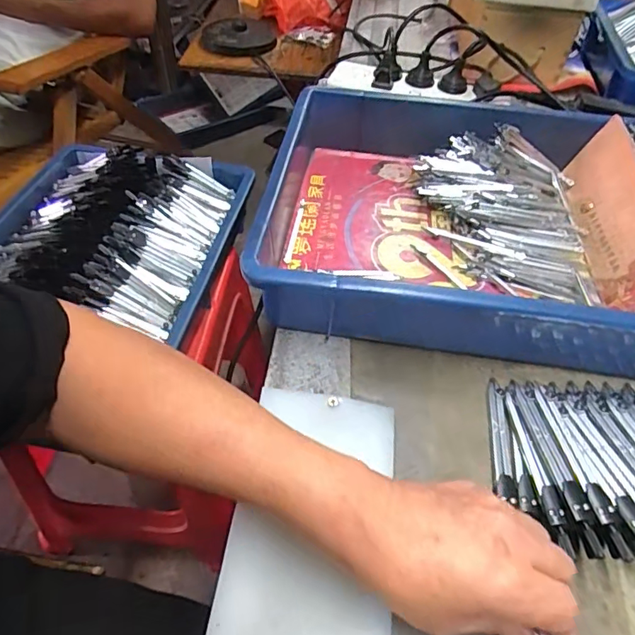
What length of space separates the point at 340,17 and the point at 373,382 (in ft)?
2.73

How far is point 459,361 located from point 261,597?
0.21 m

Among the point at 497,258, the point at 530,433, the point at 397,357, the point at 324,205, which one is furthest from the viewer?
the point at 324,205

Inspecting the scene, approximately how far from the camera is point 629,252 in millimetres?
412

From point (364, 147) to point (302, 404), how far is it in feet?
1.05

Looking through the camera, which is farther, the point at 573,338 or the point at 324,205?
the point at 324,205

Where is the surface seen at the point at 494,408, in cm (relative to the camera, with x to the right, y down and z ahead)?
(12.5, 6.4, 36.5)

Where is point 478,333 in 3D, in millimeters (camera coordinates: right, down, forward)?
(125, 12, 396)

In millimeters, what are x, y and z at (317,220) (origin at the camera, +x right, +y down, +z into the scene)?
(0, -94, 482)

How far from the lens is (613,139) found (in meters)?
0.47

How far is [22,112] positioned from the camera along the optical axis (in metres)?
1.00

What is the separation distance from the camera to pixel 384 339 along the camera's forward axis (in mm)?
398

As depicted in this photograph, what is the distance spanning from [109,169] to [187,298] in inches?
9.13

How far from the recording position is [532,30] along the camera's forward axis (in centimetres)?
61.8

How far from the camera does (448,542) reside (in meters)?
0.24

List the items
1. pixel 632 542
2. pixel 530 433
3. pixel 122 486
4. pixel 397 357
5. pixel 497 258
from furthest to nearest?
1. pixel 122 486
2. pixel 497 258
3. pixel 397 357
4. pixel 530 433
5. pixel 632 542

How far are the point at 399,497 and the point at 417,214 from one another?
307 mm

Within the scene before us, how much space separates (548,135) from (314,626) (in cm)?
47.1

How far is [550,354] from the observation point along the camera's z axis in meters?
0.40

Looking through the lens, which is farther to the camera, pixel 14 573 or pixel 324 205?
pixel 324 205

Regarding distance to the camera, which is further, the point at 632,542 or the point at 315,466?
the point at 632,542

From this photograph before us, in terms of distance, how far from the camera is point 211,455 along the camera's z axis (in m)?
0.26

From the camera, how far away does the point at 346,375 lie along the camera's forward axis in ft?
1.25
